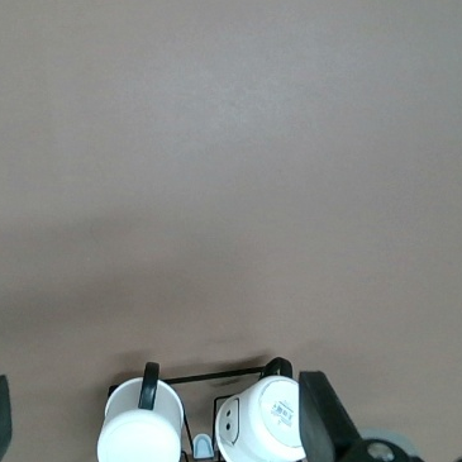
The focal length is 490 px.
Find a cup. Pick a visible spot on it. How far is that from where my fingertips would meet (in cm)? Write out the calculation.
Where the fingertips would meet: pixel (155, 381), depth ≈ 16.4 cm
Cup: pixel (141, 432), depth ≈ 51.0 cm
Ahead = object depth − fingertip depth = 51.0 − 16.4 = 34.6 cm
Right of the fingertips ≈ -3.8 cm
Down from the fingertips ≈ 18.0 cm
Total distance = √(ahead² + right² + down²) = √(34.6² + (-3.8)² + 18.0²) = 39.2 cm
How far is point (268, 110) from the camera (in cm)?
61.0
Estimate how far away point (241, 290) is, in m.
0.638
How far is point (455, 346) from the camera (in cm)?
65.9
